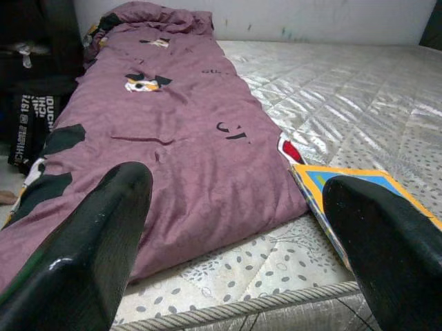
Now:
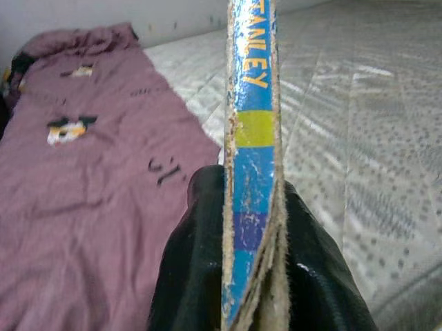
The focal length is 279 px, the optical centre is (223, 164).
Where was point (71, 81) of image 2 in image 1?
[149, 47]
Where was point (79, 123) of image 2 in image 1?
[154, 81]
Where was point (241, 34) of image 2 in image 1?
moved
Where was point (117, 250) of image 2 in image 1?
[195, 170]
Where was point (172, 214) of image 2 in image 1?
[240, 161]
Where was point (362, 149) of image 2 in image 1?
[410, 168]
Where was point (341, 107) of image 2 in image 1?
[396, 131]
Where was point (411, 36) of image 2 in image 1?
out of view
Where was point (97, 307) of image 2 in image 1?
[178, 201]
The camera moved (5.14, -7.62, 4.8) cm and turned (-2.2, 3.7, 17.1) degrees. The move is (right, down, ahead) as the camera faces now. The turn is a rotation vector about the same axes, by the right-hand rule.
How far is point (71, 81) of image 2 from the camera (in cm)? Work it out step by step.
In image 1: (149, 47)
Lens distortion: small
With the camera's turn undone = (149, 47) rotated by (2.2, -3.7, -17.1) degrees = (94, 62)
Disparity in x = 94 − 71 = 23 px
Pixels from centre = 94 − 223 = -129 px
Depth = (focal length × move right − pixels from centre × move ahead) ÷ disparity = (279 × 5.14 − (-129) × 4.8) ÷ 23 = (1434.06 − (-619.2)) ÷ 23 = 2053.26 ÷ 23 = 89.3 cm
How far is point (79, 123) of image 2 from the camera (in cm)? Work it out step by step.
In image 1: (154, 81)
Lens distortion: small
With the camera's turn undone = (154, 81) rotated by (2.2, -3.7, -17.1) degrees = (110, 95)
Disparity in x = 110 − 79 = 31 px
Pixels from centre = 110 − 223 = -113 px
Depth = (focal length × move right − pixels from centre × move ahead) ÷ disparity = (279 × 5.14 − (-113) × 4.8) ÷ 31 = (1434.06 − (-542.4)) ÷ 31 = 1976.46 ÷ 31 = 63.8 cm
